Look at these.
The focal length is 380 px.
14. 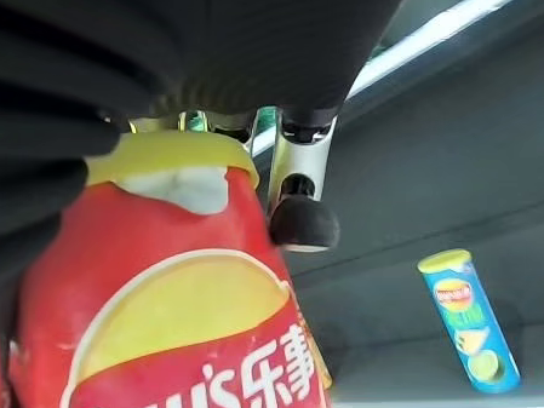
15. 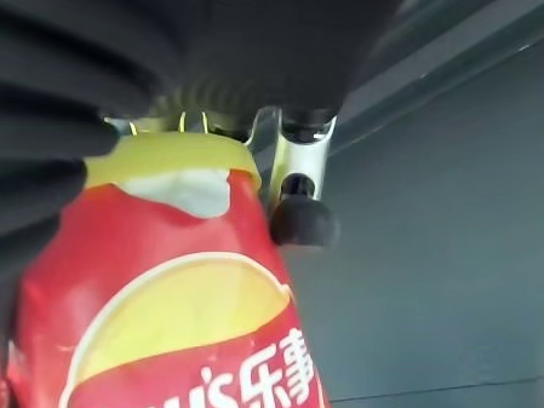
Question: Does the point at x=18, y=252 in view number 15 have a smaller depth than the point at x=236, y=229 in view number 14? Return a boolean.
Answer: true

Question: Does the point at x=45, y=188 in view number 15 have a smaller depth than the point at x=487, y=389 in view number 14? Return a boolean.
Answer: true

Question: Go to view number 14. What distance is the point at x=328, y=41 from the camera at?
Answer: about 7.2 cm

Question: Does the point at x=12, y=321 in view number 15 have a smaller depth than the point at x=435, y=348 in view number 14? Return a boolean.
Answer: true

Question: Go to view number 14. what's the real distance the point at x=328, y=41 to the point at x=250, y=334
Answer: about 5.9 cm

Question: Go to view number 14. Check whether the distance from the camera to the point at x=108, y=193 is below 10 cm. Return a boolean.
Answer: true

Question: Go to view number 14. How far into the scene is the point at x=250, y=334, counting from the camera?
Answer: about 8.1 cm

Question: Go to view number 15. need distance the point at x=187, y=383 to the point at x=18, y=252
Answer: about 3.9 cm

